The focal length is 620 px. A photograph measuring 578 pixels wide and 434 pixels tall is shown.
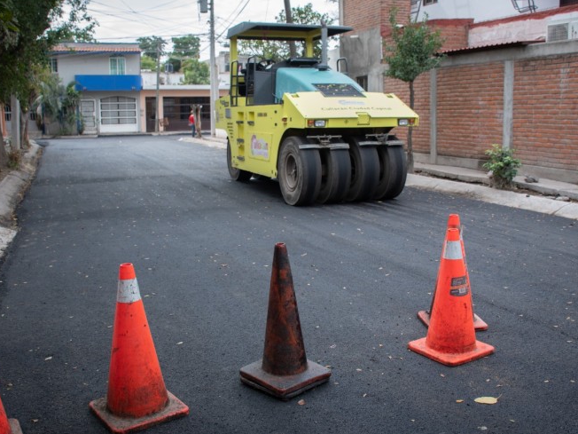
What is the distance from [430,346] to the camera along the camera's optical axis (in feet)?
14.2

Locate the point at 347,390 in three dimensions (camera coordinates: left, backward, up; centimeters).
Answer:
(-36, -382, -105)

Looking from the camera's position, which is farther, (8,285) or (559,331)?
(8,285)

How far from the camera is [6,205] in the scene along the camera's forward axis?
1123 cm

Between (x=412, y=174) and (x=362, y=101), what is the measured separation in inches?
164

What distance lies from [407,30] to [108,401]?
38.2ft

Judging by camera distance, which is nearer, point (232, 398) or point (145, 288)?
point (232, 398)

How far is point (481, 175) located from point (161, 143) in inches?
850

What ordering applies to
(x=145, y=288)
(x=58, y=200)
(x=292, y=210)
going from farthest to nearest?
(x=58, y=200) → (x=292, y=210) → (x=145, y=288)

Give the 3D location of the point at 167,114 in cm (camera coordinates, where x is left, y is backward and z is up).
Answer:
(973, -4992, 822)

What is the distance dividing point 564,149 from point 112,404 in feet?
34.3

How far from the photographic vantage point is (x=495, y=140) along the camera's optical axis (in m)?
13.3

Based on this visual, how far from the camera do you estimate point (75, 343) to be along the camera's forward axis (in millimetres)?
4643

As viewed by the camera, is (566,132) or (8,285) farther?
(566,132)

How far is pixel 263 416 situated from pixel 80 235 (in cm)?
582

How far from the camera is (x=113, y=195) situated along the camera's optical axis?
41.0 feet

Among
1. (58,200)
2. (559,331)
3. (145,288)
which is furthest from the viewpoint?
(58,200)

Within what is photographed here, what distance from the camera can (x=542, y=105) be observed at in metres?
12.1

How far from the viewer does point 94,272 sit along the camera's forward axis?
262 inches

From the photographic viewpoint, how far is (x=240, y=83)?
12936 millimetres

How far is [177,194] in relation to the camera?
1238 cm

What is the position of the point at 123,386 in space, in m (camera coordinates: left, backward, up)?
(0.91, -3.49, -0.93)

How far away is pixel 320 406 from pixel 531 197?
8.01m
